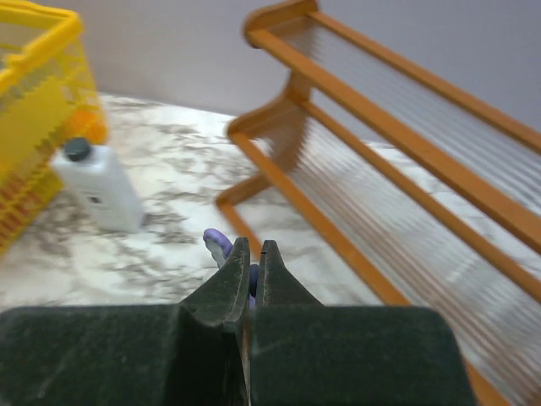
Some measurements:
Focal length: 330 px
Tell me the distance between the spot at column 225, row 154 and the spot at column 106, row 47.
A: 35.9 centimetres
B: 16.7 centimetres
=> A: 35.9 centimetres
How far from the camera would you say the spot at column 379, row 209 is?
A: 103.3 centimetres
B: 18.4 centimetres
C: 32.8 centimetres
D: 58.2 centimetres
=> D: 58.2 centimetres
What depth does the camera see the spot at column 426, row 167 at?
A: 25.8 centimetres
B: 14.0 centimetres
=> A: 25.8 centimetres
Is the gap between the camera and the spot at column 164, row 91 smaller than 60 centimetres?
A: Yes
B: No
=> B: No
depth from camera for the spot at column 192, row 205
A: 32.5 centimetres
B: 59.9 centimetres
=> B: 59.9 centimetres
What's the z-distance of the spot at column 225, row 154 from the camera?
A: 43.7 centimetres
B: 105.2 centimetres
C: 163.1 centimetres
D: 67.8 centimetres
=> D: 67.8 centimetres
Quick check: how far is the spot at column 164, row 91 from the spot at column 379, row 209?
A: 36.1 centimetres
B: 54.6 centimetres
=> B: 54.6 centimetres
